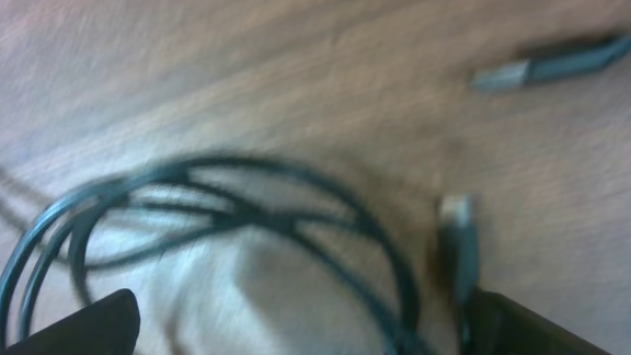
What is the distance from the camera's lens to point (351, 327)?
0.107 metres

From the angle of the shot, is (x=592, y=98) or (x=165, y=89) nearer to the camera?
(x=592, y=98)

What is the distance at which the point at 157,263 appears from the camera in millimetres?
128

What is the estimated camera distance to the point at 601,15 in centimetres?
9.1

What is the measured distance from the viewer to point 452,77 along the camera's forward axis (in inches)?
3.97

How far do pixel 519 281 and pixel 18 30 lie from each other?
0.694 feet

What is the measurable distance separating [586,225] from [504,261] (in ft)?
0.071

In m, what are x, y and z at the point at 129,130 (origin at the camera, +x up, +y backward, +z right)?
(0.018, -0.132, -0.070)

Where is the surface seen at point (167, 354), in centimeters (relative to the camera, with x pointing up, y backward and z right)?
(-6.3, -12.5, -5.3)

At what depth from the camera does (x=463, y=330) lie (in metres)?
0.099

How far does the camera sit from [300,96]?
11.3cm

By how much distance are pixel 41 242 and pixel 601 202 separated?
195 mm

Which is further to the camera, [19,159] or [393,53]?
[19,159]

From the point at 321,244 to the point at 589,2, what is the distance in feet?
0.319

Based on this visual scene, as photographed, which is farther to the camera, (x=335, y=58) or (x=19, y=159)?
(x=19, y=159)

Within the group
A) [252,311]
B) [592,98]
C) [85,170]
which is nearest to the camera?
[592,98]

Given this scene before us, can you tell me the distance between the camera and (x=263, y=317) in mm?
115

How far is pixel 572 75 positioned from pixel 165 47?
128mm

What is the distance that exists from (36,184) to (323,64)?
12.9cm

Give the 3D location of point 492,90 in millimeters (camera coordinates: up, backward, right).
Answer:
(24, -98, 49)

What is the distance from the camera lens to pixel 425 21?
0.103 meters

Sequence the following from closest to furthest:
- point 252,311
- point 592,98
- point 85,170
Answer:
point 592,98, point 252,311, point 85,170

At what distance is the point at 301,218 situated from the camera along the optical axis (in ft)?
0.369
